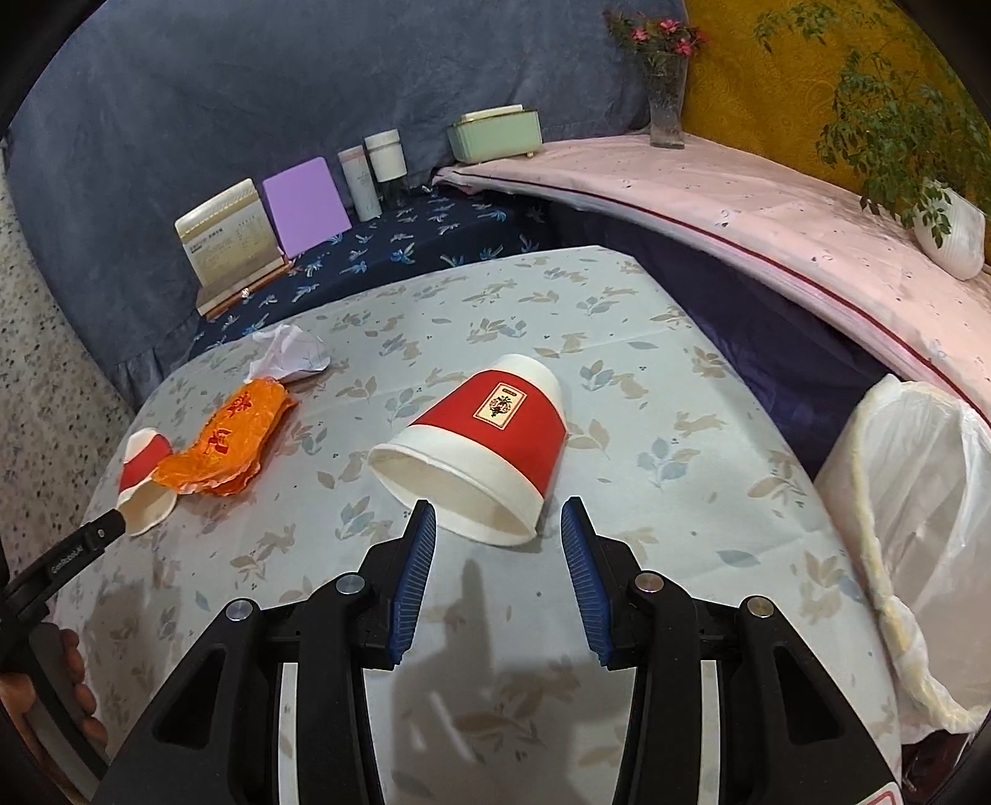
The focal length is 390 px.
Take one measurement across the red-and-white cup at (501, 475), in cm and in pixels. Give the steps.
Physical size ~ 7.0 cm
Endpoints: (444, 397), (536, 523)
Size in the image = sqrt((536 - 444)**2 + (523 - 397)**2) = 156 px
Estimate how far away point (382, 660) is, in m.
0.065
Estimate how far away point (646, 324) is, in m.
0.263
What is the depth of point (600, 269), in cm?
33.8
